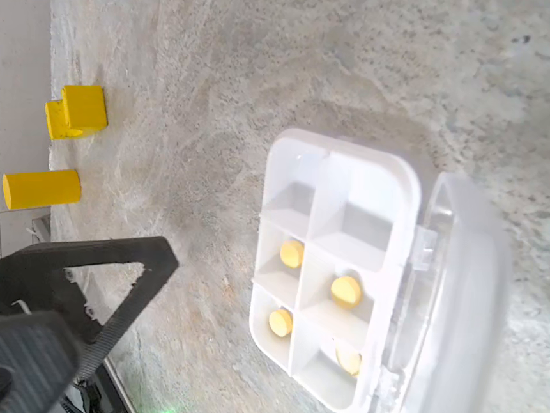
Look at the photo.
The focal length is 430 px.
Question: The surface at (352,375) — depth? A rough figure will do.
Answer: 7 inches

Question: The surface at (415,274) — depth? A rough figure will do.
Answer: 6 inches

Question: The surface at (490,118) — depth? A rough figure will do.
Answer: 5 inches

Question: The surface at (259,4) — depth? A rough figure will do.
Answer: 8 inches

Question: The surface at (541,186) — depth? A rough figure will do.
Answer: 5 inches

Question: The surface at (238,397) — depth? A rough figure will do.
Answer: 10 inches

